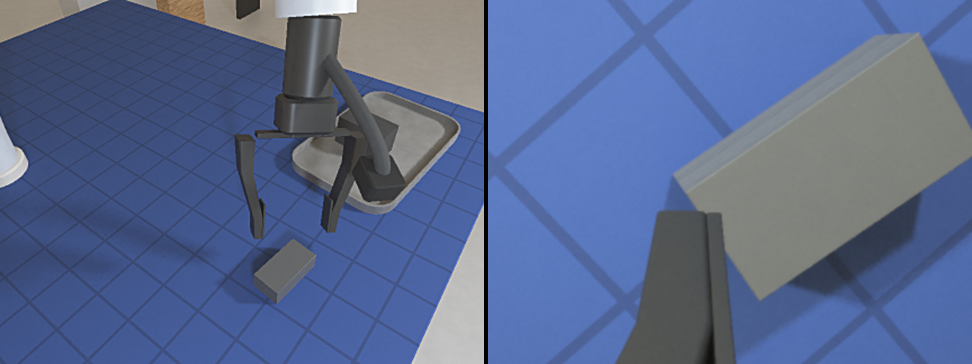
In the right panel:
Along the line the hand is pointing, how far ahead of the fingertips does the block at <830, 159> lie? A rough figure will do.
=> about 2 inches
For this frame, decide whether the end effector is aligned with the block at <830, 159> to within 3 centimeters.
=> yes
